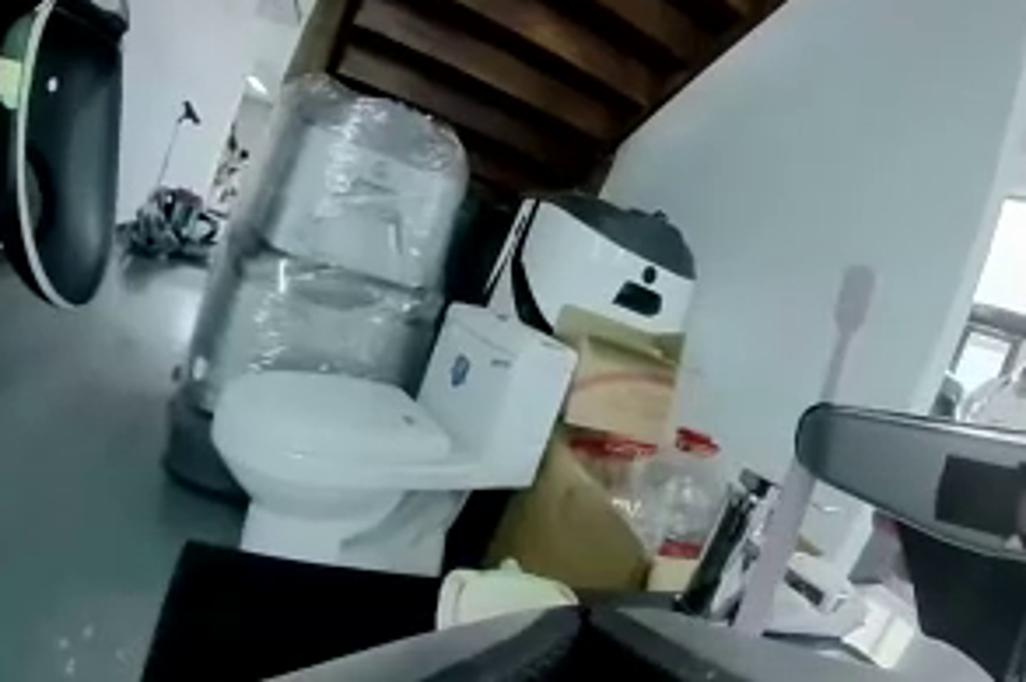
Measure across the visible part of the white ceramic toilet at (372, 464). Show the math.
True size ~ 66.7 cm
Endpoints: (251, 505), (560, 402)
Size in the image = sqrt((560 - 251)**2 + (505 - 402)**2) = 326 px
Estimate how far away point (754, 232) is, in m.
1.584
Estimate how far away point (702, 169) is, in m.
1.840
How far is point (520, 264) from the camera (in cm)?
156.3
